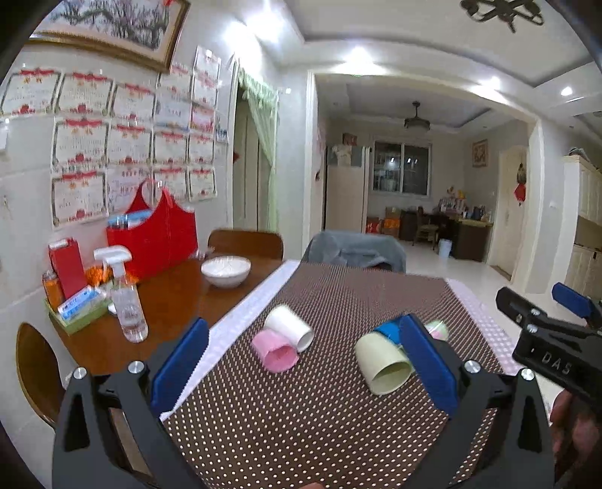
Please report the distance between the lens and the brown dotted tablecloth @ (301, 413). 292 millimeters
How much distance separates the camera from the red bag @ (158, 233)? 779 millimeters
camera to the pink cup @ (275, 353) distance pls 393 millimeters
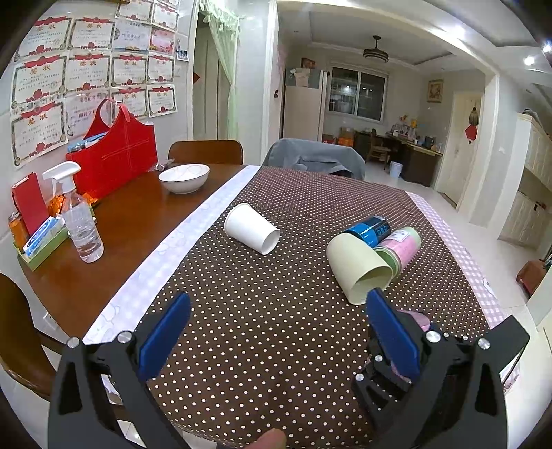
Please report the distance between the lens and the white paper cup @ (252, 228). 369 millimeters
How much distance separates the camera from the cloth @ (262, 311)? 283 millimeters
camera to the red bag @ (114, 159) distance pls 588 millimeters
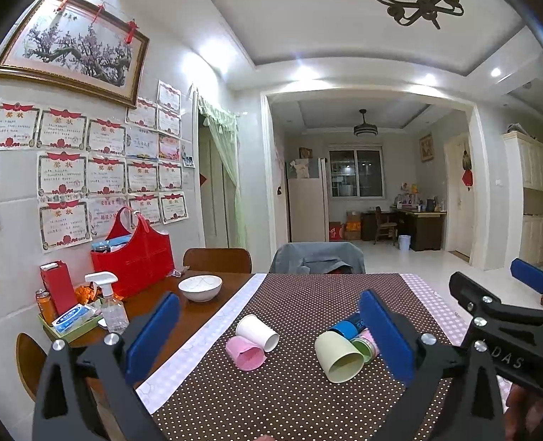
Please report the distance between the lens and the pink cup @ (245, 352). 398 millimeters
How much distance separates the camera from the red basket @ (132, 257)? 788 millimeters
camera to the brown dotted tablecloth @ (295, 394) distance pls 307 millimeters
